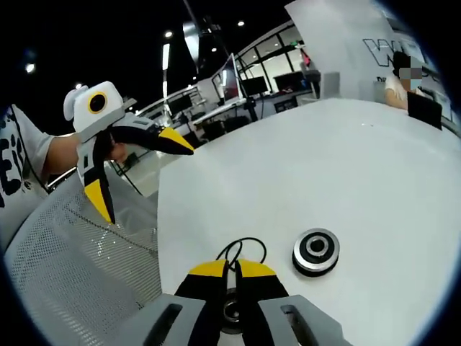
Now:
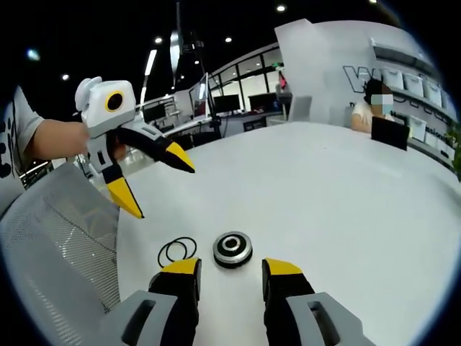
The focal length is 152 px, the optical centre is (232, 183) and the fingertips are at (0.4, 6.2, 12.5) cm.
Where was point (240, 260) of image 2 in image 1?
[325, 268]
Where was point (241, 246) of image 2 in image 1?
[329, 249]
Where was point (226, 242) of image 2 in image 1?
[311, 244]
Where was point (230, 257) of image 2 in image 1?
[314, 264]
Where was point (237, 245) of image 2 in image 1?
[325, 248]
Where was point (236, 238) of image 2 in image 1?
[323, 238]
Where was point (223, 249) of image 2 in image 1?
[308, 254]
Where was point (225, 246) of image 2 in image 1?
[310, 249]
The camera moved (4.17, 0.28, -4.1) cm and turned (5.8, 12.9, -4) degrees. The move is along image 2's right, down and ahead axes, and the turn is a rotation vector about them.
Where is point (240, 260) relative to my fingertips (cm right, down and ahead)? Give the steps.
Match in image 1: (325, 268)
Lens distortion: too large to triangulate
Estimated depth ≈ 13.8 cm
Right of the camera ≈ 0.9 cm
Down from the camera ≈ 7.7 cm
From the fingertips = (right, down, depth) - fingertips = (0.9, 7.7, 13.8) - (0.4, 6.2, 12.5) = (0.5, 1.5, 1.3) cm
Is that point where the fingertips would close? maybe
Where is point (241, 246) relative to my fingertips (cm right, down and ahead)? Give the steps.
Match in image 1: (329, 249)
Lens distortion: too large to triangulate
Estimated depth ≈ 14.9 cm
Right of the camera ≈ 1.0 cm
Down from the camera ≈ 6.5 cm
From the fingertips = (right, down, depth) - fingertips = (1.0, 6.5, 14.9) - (0.4, 6.2, 12.5) = (0.6, 0.3, 2.4) cm
Is that point where the fingertips would close? no
